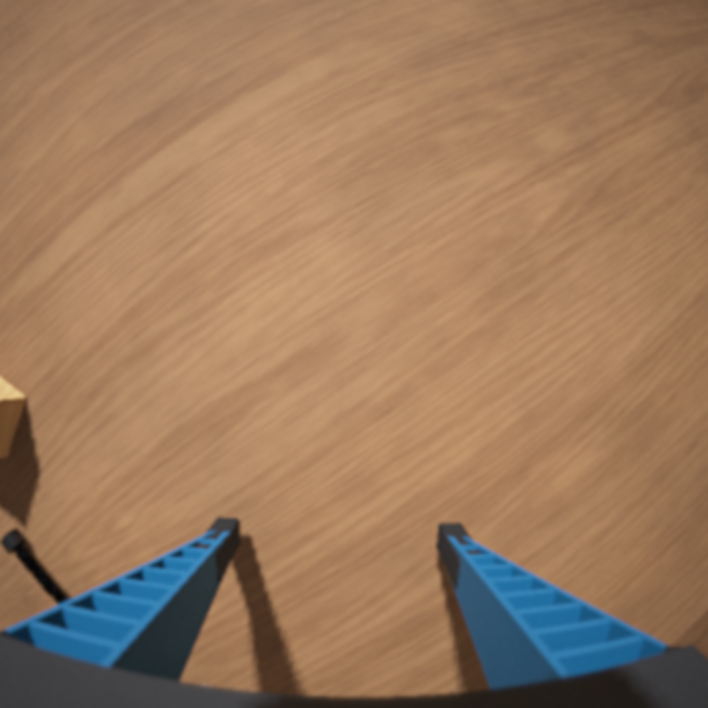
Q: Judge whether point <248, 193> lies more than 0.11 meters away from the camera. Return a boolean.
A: True
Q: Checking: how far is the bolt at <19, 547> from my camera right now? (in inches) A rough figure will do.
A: 6 inches.
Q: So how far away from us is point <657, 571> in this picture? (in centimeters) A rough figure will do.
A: 17 centimeters.
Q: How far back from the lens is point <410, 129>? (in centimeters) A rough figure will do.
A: 17 centimeters.
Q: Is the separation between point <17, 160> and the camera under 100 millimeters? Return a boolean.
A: False
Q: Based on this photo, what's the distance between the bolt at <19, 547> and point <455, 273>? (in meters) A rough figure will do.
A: 0.23 meters.
